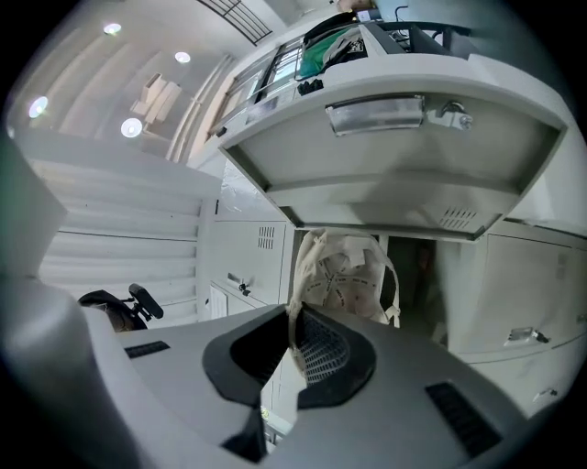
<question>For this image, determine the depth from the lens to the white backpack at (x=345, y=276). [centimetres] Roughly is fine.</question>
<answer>Estimated at 11 centimetres.</answer>
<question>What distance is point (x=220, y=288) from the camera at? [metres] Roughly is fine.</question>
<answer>Around 0.54 metres.</answer>
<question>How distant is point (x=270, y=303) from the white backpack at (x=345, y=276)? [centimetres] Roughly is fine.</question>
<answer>Estimated: 35 centimetres.</answer>
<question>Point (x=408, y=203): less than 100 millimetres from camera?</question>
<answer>no</answer>
